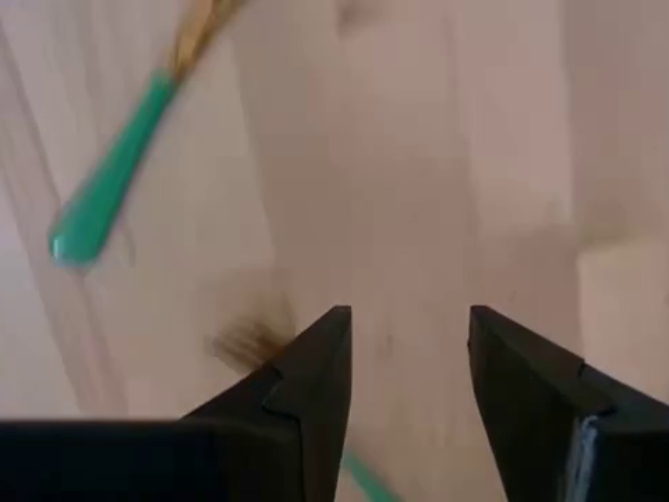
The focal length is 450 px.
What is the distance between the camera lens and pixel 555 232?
20.6cm

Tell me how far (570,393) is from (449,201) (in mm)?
153

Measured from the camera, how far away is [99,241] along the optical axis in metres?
0.22

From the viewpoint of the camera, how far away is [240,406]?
0.200 ft

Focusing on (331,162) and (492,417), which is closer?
(492,417)

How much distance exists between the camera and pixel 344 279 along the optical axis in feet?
0.72

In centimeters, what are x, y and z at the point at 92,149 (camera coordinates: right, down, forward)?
(-11.0, -4.6, 21.4)

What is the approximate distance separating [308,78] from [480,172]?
8.7 centimetres

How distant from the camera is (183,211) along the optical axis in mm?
218

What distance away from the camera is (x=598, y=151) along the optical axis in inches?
7.69

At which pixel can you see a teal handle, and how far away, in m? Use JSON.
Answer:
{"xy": [109, 181], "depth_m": 0.217}

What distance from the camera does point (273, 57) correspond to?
0.648 ft

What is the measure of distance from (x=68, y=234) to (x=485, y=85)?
0.21 metres

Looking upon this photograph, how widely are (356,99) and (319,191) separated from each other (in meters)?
0.04

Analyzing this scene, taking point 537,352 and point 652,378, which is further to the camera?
point 652,378

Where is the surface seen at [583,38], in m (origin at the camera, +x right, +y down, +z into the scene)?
(0.107, -0.092, 0.185)

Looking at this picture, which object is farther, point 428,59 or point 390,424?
point 390,424

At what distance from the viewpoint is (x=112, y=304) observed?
23.3 cm
